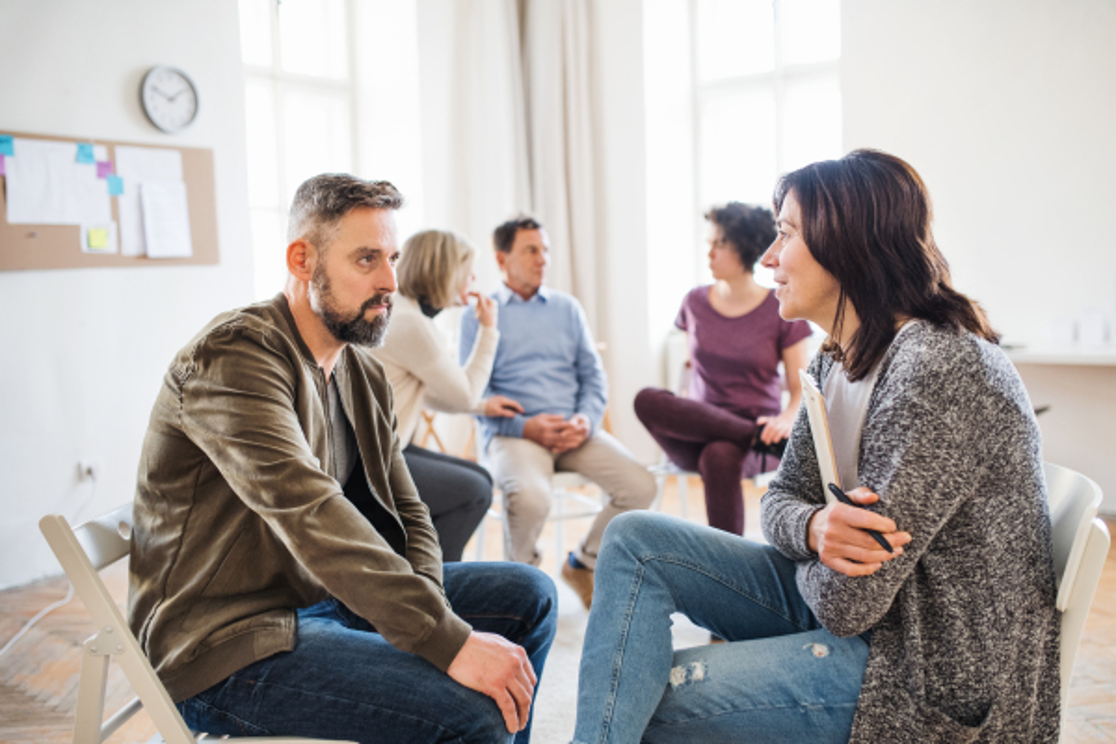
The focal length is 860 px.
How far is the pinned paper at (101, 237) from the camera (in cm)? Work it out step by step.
Edge pixels: (79, 237), (117, 237)
Physical size: about 14.6 cm
Size in pixels = 117 - 79 = 38 px
Depth = focal length * physical size / size in pixels = 860 * 14.6 / 38 = 330.4 cm
